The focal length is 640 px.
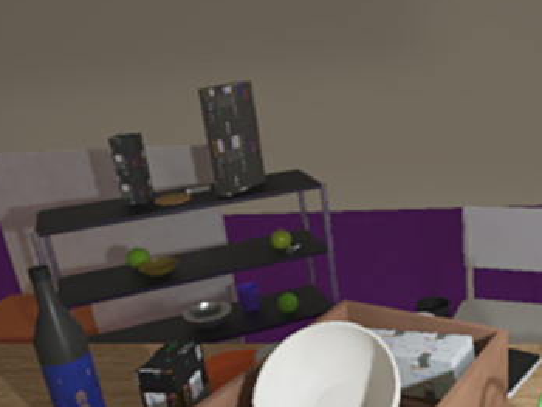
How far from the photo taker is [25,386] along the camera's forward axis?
1332mm

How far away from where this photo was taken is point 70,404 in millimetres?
1081

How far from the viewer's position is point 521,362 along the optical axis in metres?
1.093

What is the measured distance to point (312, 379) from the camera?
0.889 m

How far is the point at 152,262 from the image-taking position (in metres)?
2.059
